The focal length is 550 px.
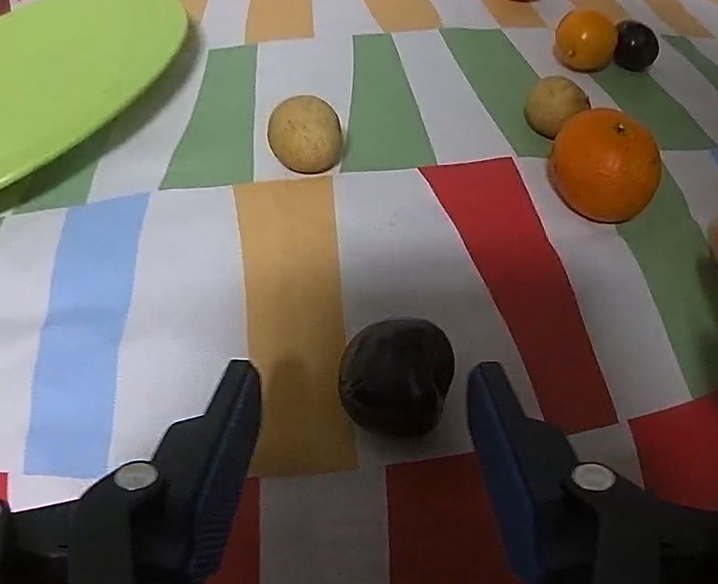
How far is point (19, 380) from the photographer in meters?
0.146

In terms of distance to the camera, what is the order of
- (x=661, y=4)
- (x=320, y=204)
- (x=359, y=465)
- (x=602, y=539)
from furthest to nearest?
(x=661, y=4)
(x=320, y=204)
(x=359, y=465)
(x=602, y=539)

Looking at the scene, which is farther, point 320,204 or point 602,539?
point 320,204

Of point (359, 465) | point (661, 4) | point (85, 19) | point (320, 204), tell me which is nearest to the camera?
point (359, 465)

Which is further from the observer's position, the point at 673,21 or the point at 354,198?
the point at 673,21

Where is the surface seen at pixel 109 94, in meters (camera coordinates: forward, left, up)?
(0.222, 0.117, 0.090)

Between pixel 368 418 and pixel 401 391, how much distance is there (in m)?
0.011

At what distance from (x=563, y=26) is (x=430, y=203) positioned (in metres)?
0.133

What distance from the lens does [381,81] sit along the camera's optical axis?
0.237m

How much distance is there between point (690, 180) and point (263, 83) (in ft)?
0.647

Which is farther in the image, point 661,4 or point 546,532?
point 661,4

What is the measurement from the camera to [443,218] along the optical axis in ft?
0.601

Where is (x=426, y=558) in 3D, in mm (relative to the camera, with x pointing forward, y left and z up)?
(118, -16, -64)

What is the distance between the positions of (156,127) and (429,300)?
0.478ft

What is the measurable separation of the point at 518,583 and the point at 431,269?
0.097 meters

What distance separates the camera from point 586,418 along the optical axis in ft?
0.449

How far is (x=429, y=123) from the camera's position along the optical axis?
0.217 m

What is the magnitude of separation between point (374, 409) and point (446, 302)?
0.166 feet

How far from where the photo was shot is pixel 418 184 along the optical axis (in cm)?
19.3

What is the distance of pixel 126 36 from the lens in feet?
0.854

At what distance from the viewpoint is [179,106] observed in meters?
0.230

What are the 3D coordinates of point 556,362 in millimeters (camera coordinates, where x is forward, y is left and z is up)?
(148, -56, -21)

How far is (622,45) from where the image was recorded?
9.37 inches
